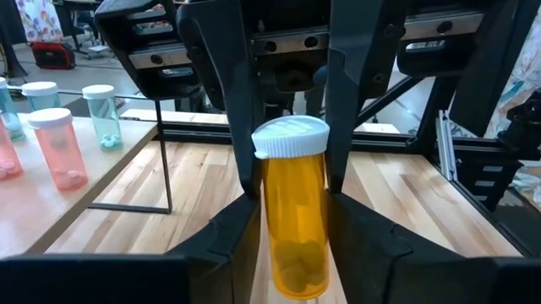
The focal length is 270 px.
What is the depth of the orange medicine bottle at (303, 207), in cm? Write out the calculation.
Physical size ≈ 2.2 cm
Opposite edges: (265, 207), (326, 207)
Size in pixels = 326 - 265 = 61 px
Distance = focal length × physical size / size in pixels = 270 × 2.2 / 61 = 9.7 cm
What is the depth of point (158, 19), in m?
0.15
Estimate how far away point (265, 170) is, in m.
0.10
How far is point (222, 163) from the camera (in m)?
0.55
